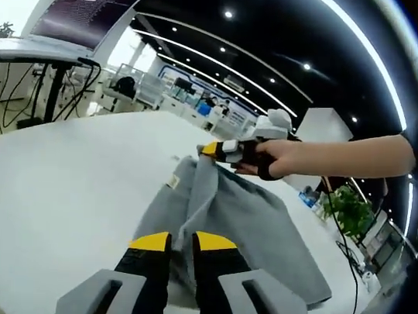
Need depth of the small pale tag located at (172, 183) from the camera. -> 26.1 cm.
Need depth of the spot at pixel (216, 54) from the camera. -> 448.4 cm.
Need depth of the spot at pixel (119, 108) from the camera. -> 256.1 cm.
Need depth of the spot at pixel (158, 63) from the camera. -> 521.8 cm.
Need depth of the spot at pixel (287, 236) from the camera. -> 31.2 cm.
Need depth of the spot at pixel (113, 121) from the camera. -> 36.2 cm.
